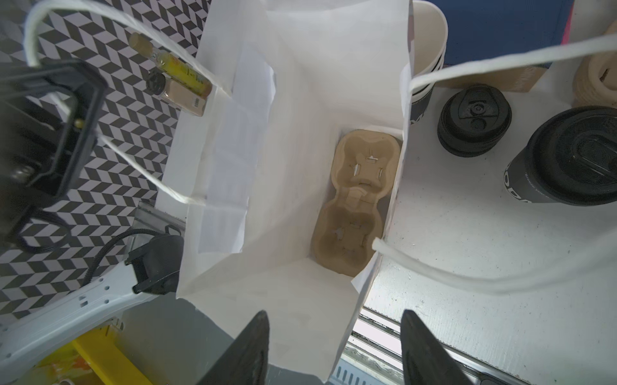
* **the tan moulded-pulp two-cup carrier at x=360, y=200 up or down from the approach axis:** Down.
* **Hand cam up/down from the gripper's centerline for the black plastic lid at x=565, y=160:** Up.
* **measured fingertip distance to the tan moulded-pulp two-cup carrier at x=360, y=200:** 26.2 centimeters.
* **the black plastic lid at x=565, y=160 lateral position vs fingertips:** Right: 22.5 centimeters.
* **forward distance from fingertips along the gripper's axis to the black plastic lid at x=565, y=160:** 13.3 centimeters.
